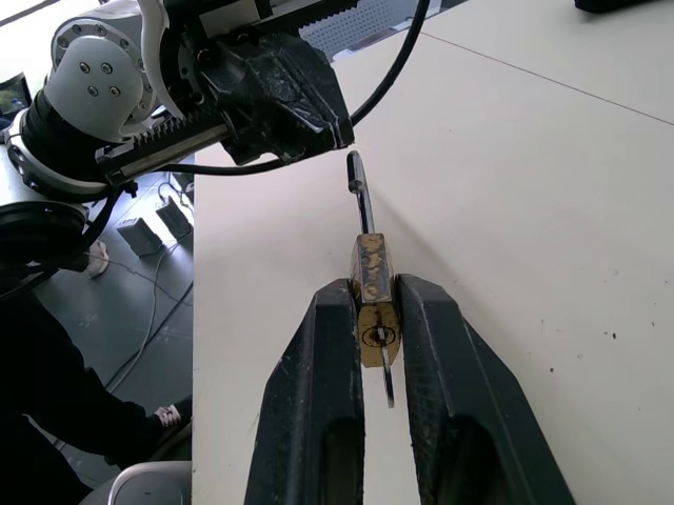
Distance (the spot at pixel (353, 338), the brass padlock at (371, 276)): 2.9cm
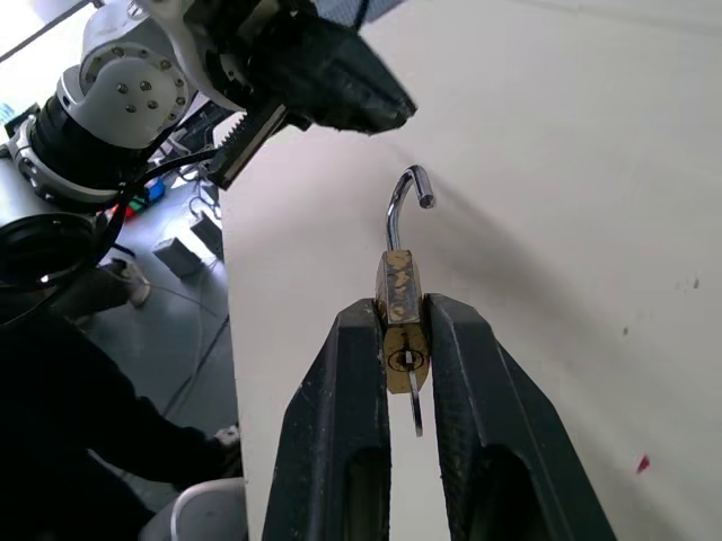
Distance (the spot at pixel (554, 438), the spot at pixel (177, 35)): 19.4cm
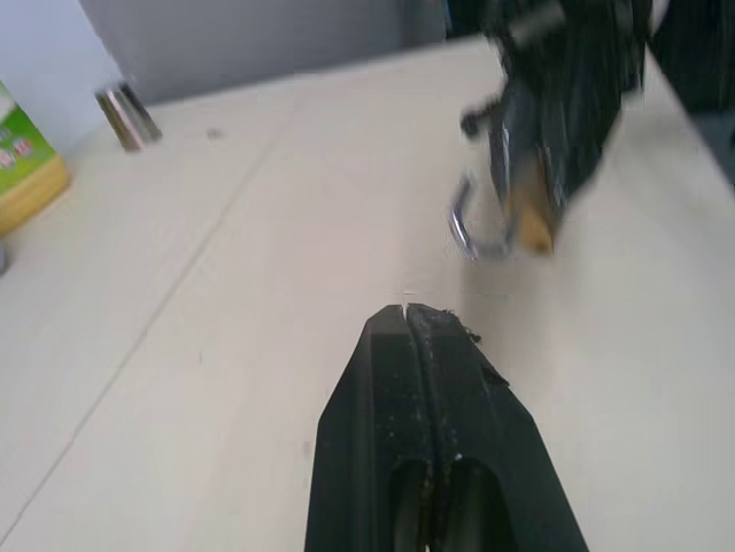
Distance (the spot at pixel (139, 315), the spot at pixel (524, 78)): 31.4cm
